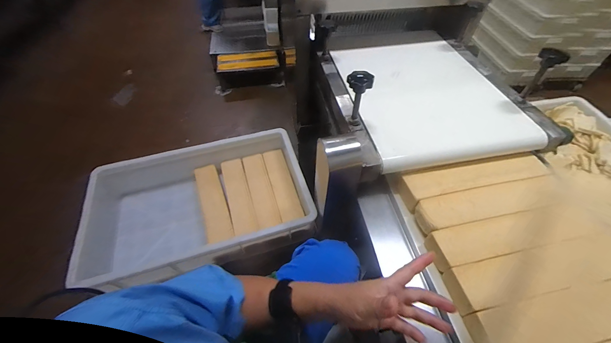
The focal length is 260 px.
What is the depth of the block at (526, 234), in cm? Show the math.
Opposite edges: (435, 261), (594, 222)
Actual span ~ 34.0 cm
Span in pixels = sqrt((594 - 435)**2 + (261 - 222)**2) = 164 px
Depth = focal length * actual span / span in pixels = 260 * 34.0 / 164 = 53.9 cm
